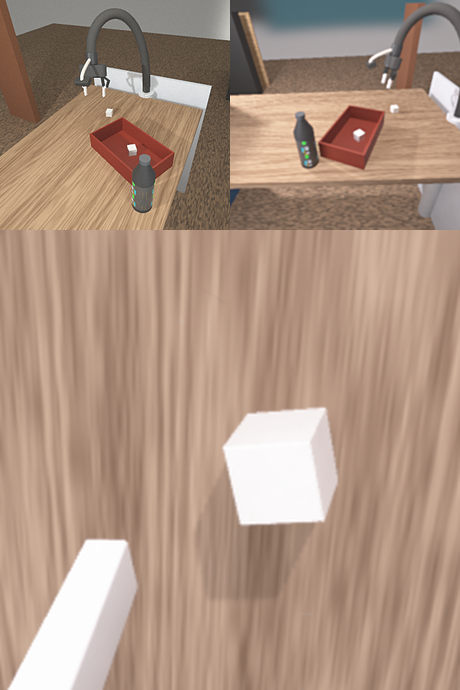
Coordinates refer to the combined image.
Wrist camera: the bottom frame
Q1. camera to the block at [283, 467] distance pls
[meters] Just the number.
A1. 0.226

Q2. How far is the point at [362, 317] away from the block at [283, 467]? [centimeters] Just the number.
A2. 5.7

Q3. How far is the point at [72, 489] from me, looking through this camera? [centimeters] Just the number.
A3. 29.5

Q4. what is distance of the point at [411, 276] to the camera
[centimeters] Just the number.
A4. 21.3

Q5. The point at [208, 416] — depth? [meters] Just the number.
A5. 0.260

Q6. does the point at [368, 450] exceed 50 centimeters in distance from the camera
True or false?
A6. False.

